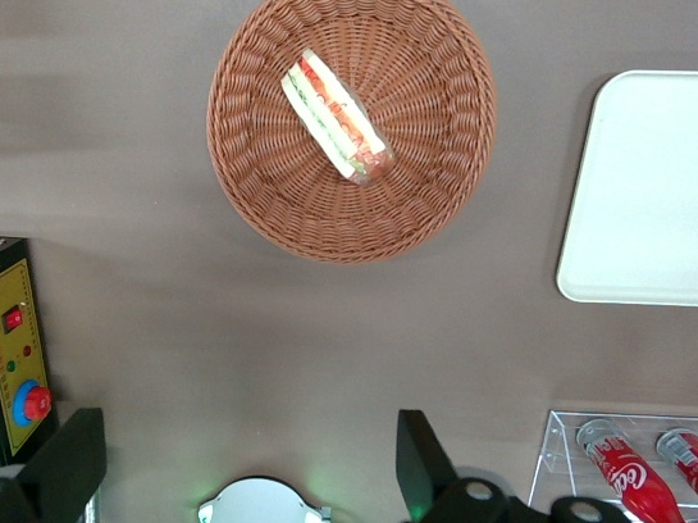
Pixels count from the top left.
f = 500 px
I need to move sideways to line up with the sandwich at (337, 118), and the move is 0.06 metres right.
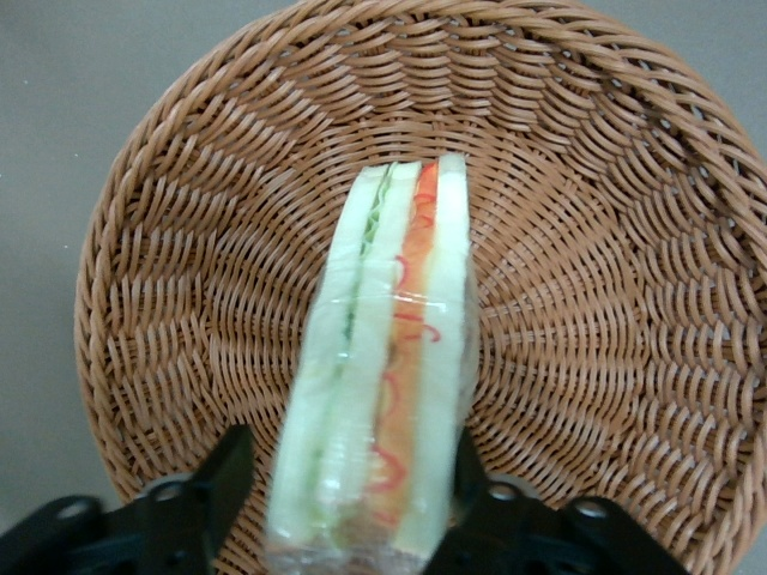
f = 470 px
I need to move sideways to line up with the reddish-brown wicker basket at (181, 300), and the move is 0.09 metres left.
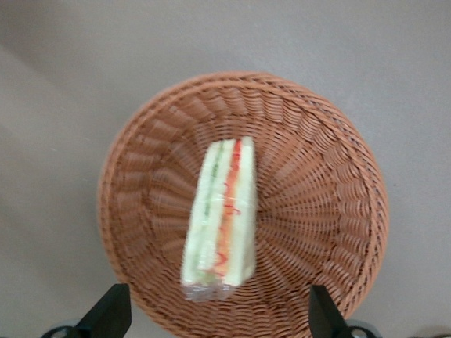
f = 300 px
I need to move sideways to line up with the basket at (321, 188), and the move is 0.09 metres right.
